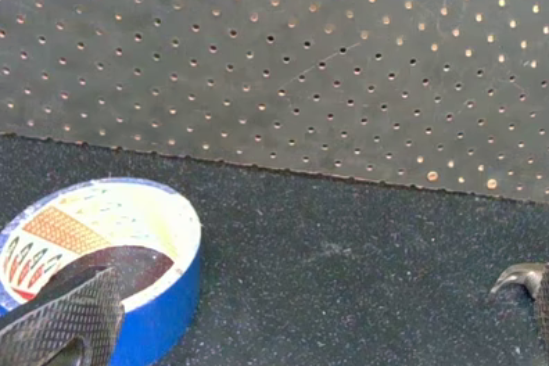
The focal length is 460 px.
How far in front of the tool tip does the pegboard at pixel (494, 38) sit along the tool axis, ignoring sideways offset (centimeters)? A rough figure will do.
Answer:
around 25 centimeters
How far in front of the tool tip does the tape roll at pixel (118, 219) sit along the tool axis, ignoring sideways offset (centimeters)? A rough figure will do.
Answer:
around 13 centimeters
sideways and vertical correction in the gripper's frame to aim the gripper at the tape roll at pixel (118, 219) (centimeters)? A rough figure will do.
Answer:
left 12 centimeters; down 9 centimeters
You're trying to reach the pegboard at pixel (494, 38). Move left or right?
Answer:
right
